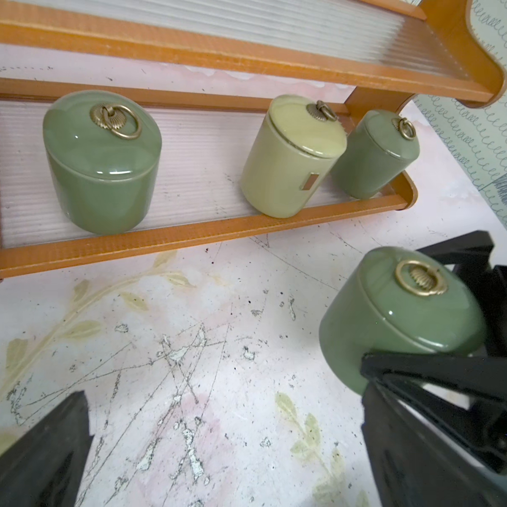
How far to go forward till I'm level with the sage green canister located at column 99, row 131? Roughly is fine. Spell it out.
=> Five inches.
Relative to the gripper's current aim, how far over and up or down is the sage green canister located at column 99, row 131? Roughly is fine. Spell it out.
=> Three inches to the left, three inches up.
